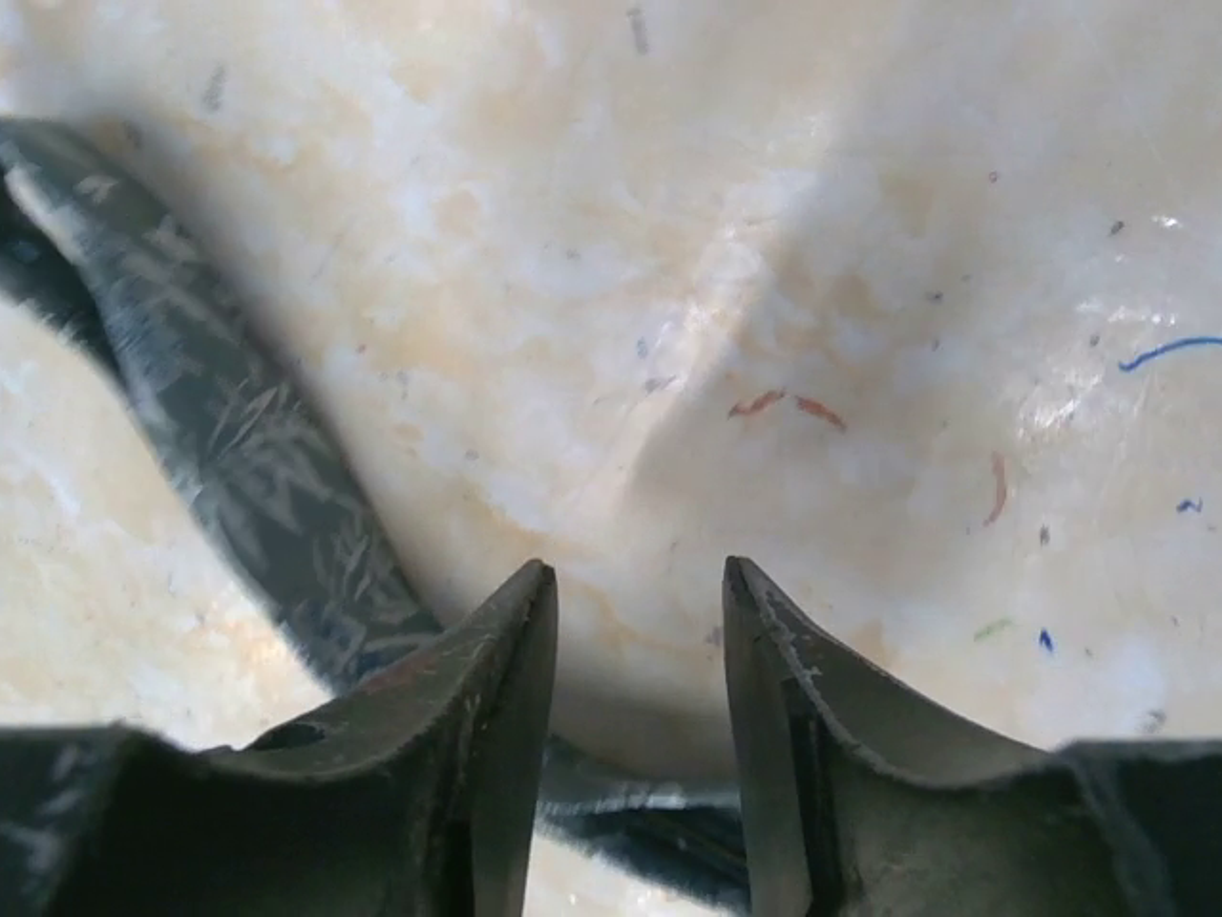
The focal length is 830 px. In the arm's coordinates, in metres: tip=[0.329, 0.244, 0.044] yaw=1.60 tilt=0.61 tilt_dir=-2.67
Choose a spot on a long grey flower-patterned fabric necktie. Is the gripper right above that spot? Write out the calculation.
Long grey flower-patterned fabric necktie: at (123, 297)
Going straight down, the gripper lands at: (676, 526)
Offset right in the picture ≈ -0.107 m
Offset up in the picture ≈ 0.046 m
Picture right, in the arm's axes = (cos(yaw), sin(yaw)) = (cos(1.60), sin(1.60)) = (-0.029, 1.000)
Picture up, in the arm's axes = (-sin(yaw), cos(yaw)) = (-1.000, -0.029)
Move = offset right × picture right + offset up × picture up = -0.107 × (-0.029, 1.000) + 0.046 × (-1.000, -0.029) = (-0.043, -0.108) m
Target = tip + move = (0.329, 0.244) + (-0.043, -0.108) = (0.286, 0.136) m
Distance to move = √((-0.043)² + (-0.108)²) = 0.116 m
Lined up (within 0.02 m)? 0.116 ≥ 0.02, so no
